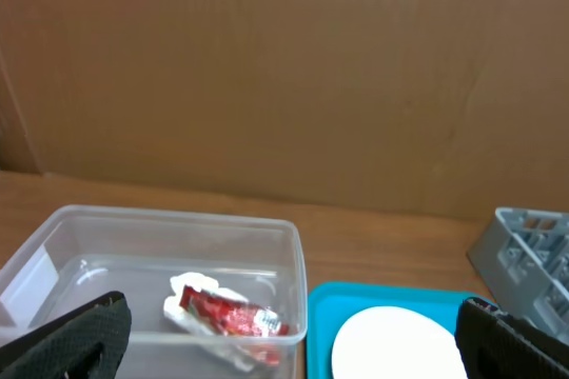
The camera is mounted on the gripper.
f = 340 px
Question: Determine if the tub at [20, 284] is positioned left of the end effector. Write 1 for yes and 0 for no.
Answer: 1

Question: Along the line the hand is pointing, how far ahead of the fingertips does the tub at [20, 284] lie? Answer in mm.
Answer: 212 millimetres.

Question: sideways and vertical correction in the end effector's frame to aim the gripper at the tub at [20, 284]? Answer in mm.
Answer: Left by 297 millimetres and down by 180 millimetres.

